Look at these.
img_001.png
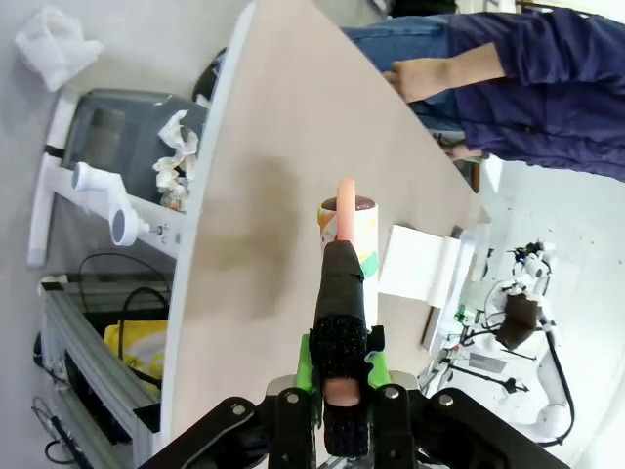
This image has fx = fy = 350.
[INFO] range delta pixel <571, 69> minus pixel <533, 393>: -102.2 inches
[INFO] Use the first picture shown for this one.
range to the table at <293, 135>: 11.0 inches
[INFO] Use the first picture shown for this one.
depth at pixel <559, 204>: 129.0 inches
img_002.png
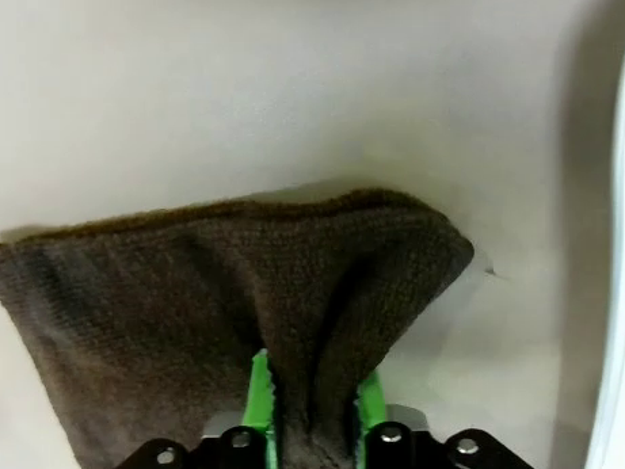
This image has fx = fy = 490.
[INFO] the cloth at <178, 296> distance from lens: 5.5 inches
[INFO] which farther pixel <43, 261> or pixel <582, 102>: pixel <43, 261>
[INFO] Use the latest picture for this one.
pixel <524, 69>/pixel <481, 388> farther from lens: pixel <481, 388>
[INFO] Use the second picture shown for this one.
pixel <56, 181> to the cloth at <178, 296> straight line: 2.1 inches
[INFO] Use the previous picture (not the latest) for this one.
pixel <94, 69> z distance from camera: 30.6 inches
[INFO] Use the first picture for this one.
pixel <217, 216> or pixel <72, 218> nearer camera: pixel <217, 216>
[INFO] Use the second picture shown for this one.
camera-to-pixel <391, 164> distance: 5.2 inches
